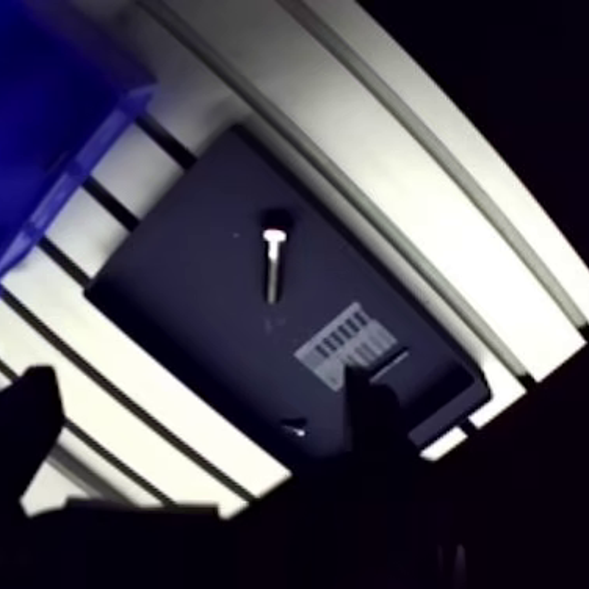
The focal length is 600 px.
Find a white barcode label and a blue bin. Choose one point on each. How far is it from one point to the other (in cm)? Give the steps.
White barcode label: pixel (353, 340), depth ≈ 35.0 cm
Blue bin: pixel (21, 94), depth ≈ 30.0 cm
Offset in the image plane ≈ 23.7 cm
Depth offset = 35.0 - 30.0 = 5.0 cm
Distance = √(offset in the image plane² + depth offset²) = √(23.7² + 5.0²) = 24.2 cm
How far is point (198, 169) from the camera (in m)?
0.293
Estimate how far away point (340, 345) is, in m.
0.352
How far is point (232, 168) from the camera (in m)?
0.309
